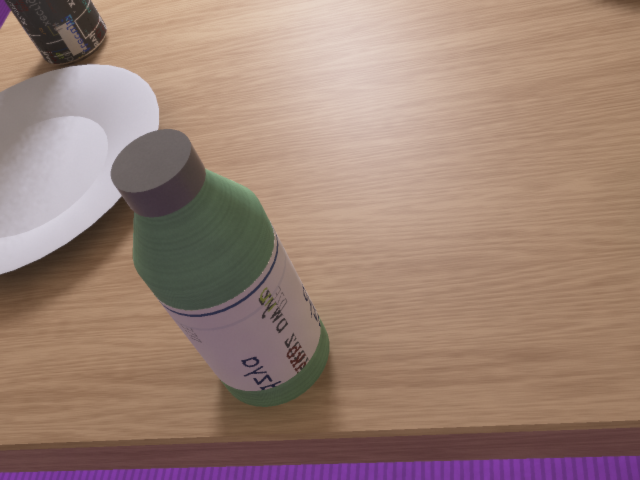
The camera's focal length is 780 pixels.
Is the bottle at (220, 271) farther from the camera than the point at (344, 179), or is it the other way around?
The point at (344, 179).

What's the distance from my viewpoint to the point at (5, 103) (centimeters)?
55.1 cm.

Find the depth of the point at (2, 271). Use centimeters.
43.4 cm.

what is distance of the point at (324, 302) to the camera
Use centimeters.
37.5 cm.

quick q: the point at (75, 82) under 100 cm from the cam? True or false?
True.

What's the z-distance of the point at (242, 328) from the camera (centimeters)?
30.2 cm.

